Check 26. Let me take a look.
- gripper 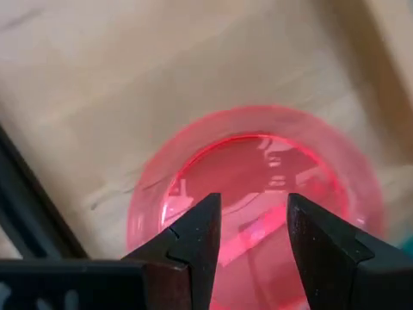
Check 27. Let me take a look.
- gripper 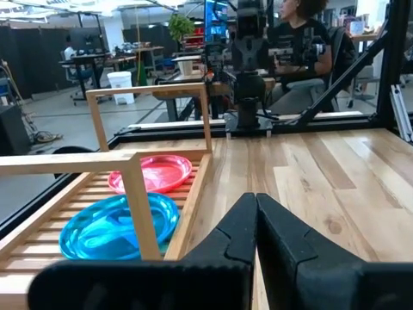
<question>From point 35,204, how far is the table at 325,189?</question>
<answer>~0.498 m.</answer>
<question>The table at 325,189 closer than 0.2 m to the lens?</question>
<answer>No.</answer>
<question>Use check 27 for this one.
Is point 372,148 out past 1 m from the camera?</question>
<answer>No.</answer>
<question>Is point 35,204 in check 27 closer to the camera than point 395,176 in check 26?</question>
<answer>No.</answer>
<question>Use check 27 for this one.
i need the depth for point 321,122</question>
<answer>~0.745 m.</answer>
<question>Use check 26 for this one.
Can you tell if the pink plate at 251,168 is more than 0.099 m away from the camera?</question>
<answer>Yes.</answer>
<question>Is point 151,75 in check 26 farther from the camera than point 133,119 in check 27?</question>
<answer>No.</answer>
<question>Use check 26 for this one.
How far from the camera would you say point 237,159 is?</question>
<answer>~0.177 m.</answer>
